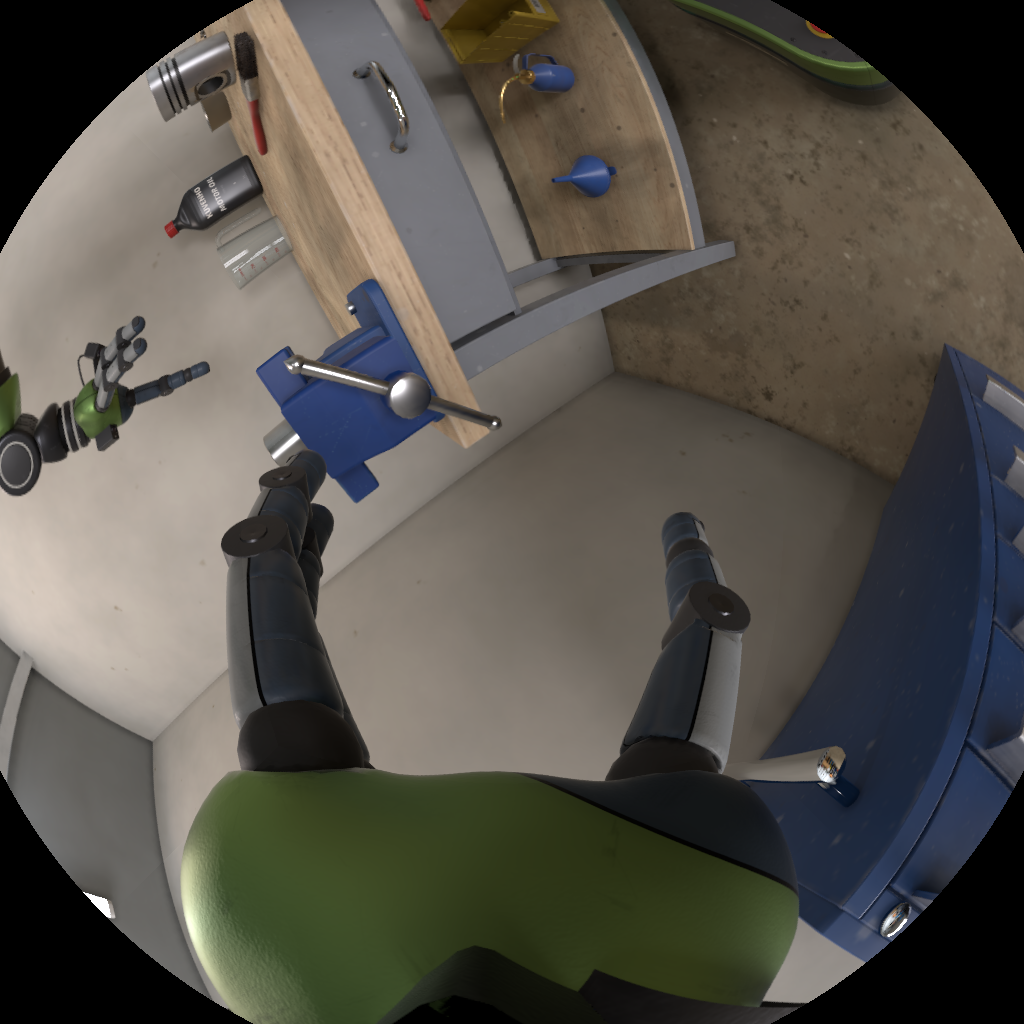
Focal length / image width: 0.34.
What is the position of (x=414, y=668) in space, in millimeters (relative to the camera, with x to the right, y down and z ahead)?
(-224, 359, 717)

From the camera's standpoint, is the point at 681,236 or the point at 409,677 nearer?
the point at 681,236

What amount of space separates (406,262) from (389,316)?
0.183 feet

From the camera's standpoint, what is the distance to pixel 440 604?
2.692 ft

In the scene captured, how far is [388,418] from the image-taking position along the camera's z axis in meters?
0.231

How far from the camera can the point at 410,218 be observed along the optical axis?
26.4 cm

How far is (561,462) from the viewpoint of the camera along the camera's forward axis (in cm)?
102.9

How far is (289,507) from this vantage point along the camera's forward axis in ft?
0.259

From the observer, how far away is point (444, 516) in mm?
1042

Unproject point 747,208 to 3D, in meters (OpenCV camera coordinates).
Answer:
(0.561, -0.723, 0.453)

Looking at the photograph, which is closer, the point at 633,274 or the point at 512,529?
the point at 633,274

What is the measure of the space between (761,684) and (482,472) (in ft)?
3.188

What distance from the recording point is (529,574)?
796 millimetres

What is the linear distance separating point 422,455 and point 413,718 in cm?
73.8

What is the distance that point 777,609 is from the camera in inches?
20.51

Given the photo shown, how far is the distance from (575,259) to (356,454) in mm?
910

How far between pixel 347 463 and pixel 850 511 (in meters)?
1.009

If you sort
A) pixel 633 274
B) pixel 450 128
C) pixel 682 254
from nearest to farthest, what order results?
pixel 633 274 → pixel 682 254 → pixel 450 128

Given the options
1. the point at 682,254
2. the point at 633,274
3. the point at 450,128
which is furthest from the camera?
the point at 450,128

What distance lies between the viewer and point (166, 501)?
1.980ft

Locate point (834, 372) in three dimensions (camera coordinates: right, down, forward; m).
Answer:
(0.822, -0.356, 0.555)

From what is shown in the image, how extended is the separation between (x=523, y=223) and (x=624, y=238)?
0.398m

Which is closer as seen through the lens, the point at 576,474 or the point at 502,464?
the point at 576,474
